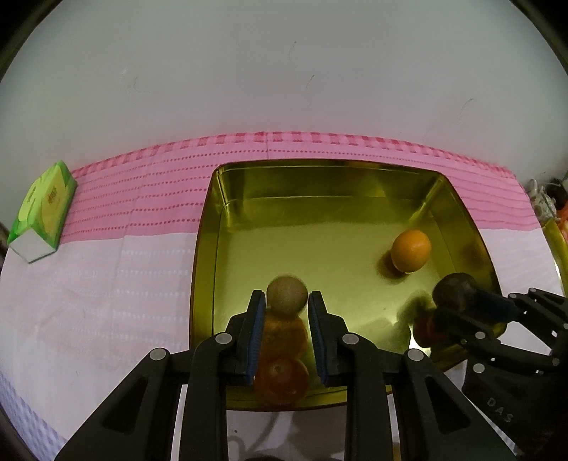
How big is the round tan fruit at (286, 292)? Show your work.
Actual size ≈ 2.3 cm
Opposite edges: (281, 316), (291, 275)
Size in the image = √((291 − 281)² + (316 − 275)²) = 42 px
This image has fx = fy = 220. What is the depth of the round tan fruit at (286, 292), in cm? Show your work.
Distance from the camera = focal length × actual size ÷ size in the image = 220 × 2.3 ÷ 42 = 12.0 cm
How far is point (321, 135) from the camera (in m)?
0.271
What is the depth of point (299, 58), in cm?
18.9
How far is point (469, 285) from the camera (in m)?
0.114
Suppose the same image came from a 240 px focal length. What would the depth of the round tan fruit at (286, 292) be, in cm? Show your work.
Distance from the camera = focal length × actual size ÷ size in the image = 240 × 2.3 ÷ 42 = 13.1 cm
